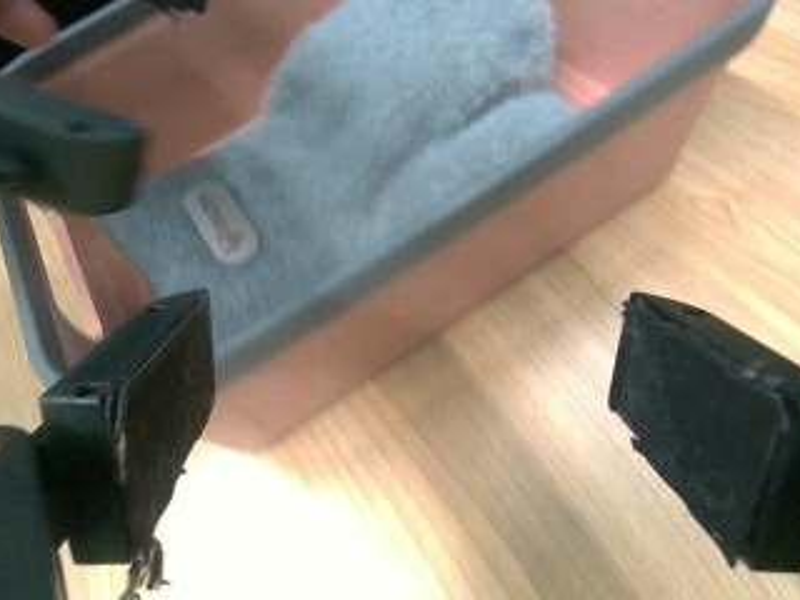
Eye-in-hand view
**Question:** Give me the range from the camera to the small pale label. (in centimeters)
**Answer:** 19.8

**Question:** For a two-finger grasp, how wide is the small pale label (centimeters)?
**Answer:** 1.6

